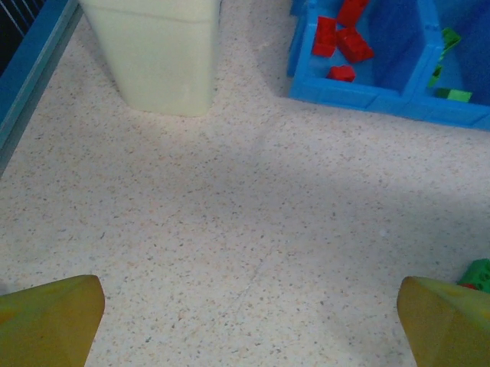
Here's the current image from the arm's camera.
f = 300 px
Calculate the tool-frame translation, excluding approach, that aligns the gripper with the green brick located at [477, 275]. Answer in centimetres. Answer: right by 26.1cm; down by 17.4cm
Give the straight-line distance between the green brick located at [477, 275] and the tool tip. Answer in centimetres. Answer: 36.6cm
